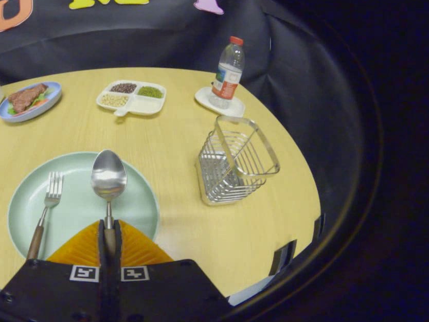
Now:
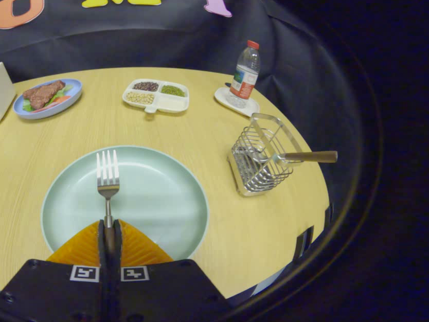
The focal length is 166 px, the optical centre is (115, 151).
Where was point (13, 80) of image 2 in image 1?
[2, 83]
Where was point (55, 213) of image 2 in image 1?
[21, 210]
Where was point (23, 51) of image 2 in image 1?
[14, 53]
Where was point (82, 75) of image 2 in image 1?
[66, 77]
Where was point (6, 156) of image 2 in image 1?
out of view
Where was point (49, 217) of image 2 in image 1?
[16, 213]
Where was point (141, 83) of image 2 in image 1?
[119, 85]
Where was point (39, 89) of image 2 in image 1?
[22, 93]
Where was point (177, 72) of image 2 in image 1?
[161, 72]
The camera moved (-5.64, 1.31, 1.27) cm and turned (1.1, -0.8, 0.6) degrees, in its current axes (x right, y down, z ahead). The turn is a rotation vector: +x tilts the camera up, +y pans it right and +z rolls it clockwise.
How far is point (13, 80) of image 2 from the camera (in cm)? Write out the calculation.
In image 1: (2, 83)
Lens distortion: too large to triangulate
Depth by eye: about 65.8 cm
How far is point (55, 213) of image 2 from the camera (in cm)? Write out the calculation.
In image 1: (21, 210)
Lens distortion: too large to triangulate
Depth by eye: about 18.5 cm
